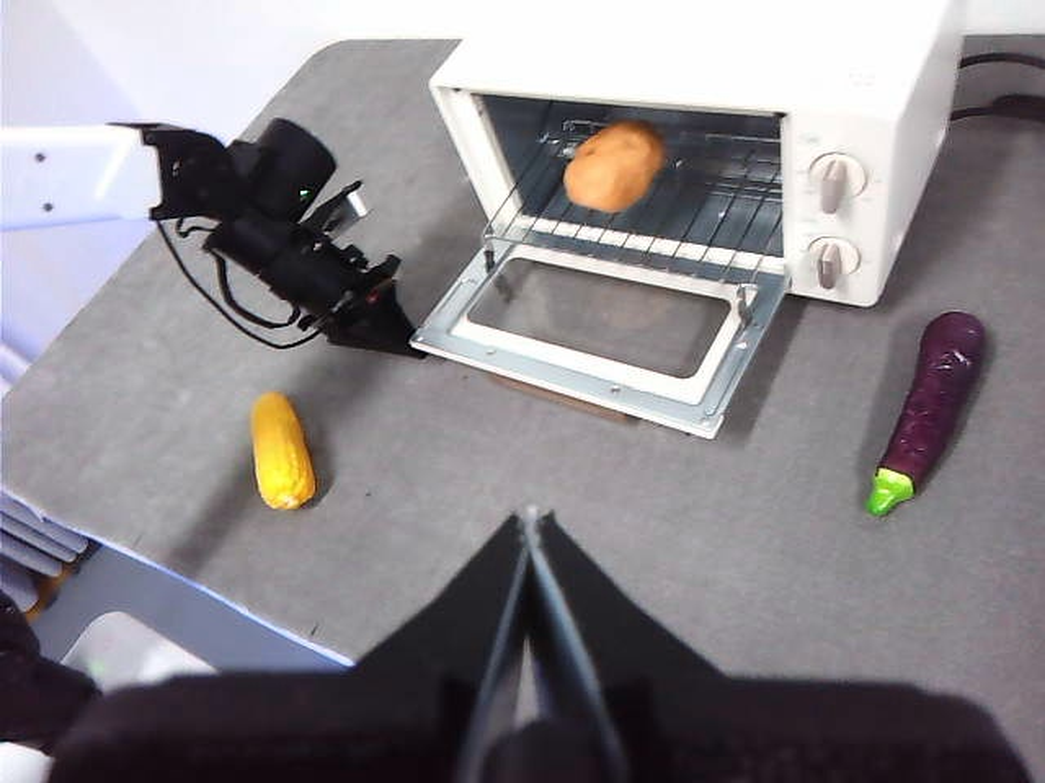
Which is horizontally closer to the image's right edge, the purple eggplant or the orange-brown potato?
The purple eggplant

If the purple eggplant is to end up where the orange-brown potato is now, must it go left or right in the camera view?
Left

